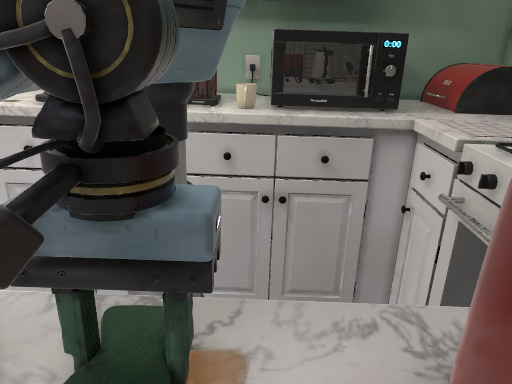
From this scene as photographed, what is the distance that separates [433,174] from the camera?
128.8 centimetres

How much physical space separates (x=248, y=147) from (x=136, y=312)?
1.220 metres

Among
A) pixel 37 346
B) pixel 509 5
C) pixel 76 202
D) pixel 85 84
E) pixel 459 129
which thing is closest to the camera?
pixel 85 84

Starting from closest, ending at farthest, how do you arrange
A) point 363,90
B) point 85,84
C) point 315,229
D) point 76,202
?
point 85,84, point 76,202, point 363,90, point 315,229

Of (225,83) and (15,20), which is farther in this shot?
(225,83)

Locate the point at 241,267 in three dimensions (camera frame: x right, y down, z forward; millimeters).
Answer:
(-60, 314, 1660)

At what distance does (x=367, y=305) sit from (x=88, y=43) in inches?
12.31

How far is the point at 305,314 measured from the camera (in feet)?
1.151

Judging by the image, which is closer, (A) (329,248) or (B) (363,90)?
(B) (363,90)

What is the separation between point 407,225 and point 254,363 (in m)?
1.327

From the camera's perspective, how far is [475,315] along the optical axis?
224 mm

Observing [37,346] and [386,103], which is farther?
[386,103]

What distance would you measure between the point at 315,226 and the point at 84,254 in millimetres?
1425

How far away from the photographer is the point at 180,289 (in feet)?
0.709

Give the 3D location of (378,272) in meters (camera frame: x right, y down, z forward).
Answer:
(0.515, 0.338, 1.679)

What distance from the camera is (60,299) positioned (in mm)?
235

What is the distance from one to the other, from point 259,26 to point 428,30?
2.643 ft

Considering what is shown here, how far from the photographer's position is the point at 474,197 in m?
1.038

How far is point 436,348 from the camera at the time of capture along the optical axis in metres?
0.316

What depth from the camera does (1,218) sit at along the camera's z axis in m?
0.134

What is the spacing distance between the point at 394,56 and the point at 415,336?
1.350 meters

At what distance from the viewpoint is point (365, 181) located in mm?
1537

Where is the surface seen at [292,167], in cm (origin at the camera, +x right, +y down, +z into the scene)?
(13.8, -9.3, 151.0)
